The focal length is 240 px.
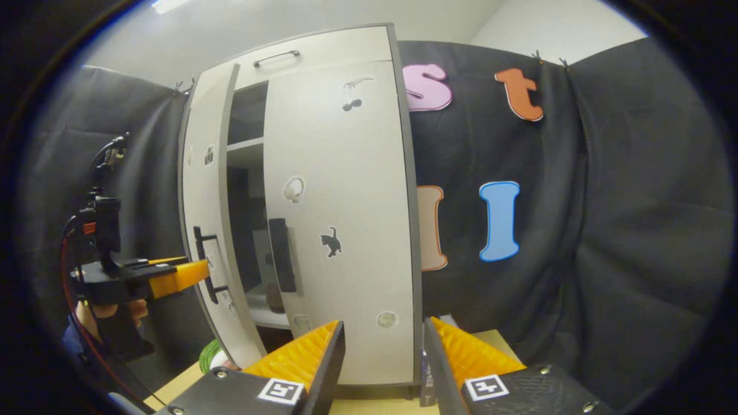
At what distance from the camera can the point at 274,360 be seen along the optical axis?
0.09 m

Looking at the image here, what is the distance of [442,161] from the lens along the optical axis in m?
0.74

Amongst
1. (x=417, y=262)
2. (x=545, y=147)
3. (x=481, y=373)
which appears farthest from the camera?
(x=545, y=147)

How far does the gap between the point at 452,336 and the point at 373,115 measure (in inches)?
16.03

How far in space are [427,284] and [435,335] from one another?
729 mm

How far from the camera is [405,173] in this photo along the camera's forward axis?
407 millimetres

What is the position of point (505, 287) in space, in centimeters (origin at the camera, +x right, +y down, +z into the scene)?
(50.8, 33.1, 75.0)

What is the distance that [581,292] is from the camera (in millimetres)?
605

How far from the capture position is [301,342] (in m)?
0.11

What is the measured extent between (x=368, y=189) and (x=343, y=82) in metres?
0.25

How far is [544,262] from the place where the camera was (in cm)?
70.1

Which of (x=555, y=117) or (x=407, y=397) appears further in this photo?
(x=555, y=117)

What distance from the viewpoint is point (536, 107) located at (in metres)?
0.68

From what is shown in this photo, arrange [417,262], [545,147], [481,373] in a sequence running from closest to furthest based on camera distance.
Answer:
[481,373] → [417,262] → [545,147]

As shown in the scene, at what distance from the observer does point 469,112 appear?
725 millimetres

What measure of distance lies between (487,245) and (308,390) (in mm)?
802

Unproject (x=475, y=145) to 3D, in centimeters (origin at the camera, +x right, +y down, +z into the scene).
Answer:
(35.1, -24.0, 72.4)

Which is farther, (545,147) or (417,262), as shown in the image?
(545,147)

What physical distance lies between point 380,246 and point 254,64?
56.2cm

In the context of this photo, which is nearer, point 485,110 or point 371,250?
point 371,250

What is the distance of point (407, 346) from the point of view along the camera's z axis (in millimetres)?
418

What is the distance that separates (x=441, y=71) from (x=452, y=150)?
0.37 m

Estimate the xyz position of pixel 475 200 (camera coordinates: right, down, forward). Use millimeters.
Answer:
(346, -30, 735)
